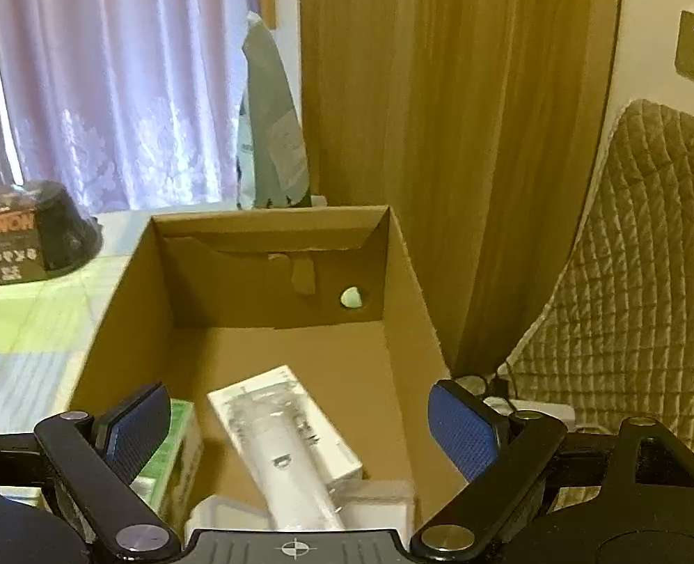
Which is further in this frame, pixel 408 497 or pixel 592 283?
pixel 592 283

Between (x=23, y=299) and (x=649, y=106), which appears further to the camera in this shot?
(x=649, y=106)

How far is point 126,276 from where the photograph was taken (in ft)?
1.176

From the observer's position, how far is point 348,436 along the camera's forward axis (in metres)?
0.402

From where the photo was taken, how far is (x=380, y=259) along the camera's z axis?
0.463 metres

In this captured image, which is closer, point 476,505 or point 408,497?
point 476,505

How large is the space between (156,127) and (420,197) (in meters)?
0.978

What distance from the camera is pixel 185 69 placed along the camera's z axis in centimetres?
132.7

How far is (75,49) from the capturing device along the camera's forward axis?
123.2cm

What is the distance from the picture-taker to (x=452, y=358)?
1.008 meters

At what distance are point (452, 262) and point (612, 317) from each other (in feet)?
0.945

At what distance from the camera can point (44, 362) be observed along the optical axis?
44.4cm

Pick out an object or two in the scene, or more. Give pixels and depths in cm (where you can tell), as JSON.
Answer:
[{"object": "cardboard box", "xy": [408, 311]}, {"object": "black tub", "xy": [18, 235], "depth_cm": 51.9}, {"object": "clear tube pack", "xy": [289, 436]}]

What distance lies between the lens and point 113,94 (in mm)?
1346

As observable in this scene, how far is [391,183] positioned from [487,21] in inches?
10.86

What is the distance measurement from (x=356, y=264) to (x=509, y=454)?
0.384m

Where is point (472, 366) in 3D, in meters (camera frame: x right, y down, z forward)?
(0.258, 0.172, 1.034)

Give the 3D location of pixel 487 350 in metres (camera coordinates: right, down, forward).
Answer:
(0.284, 0.138, 1.018)
